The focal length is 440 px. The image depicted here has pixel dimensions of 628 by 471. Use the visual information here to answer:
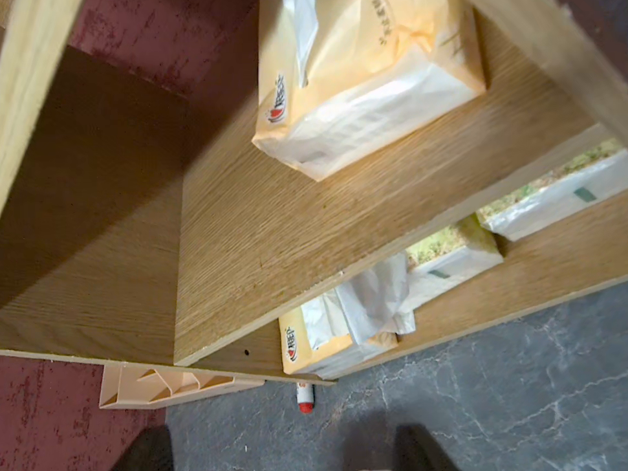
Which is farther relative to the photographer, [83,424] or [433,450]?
[83,424]

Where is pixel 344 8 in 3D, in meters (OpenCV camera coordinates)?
(0.011, -0.083, 0.166)

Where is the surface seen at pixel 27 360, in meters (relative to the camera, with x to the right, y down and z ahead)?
(-0.450, 0.180, 0.654)

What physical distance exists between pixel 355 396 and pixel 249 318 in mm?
193

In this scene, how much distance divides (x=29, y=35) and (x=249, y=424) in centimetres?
50.8

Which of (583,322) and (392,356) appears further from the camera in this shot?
(392,356)

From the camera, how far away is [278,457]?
0.481 meters

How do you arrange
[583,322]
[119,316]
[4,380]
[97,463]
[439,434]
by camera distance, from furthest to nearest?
[97,463]
[4,380]
[439,434]
[119,316]
[583,322]

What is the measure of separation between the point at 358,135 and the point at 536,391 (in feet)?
0.708

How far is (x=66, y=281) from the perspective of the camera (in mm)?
298

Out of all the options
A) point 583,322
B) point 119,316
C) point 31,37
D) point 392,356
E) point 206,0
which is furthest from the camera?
point 206,0

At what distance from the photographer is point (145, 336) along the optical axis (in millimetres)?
322

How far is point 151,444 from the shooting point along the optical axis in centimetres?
8.6

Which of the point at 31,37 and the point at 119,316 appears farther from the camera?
the point at 119,316

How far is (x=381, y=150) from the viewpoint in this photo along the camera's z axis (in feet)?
0.695

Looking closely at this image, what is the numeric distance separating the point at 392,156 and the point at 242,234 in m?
0.127

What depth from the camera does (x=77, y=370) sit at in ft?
2.286

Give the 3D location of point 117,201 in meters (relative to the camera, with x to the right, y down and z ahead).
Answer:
(-0.166, -0.027, 0.350)

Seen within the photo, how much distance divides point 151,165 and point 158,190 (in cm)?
2.5

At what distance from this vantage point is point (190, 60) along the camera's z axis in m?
0.534

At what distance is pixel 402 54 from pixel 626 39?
0.240 m

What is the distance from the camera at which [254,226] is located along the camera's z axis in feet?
0.935

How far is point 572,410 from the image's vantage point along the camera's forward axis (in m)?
0.289
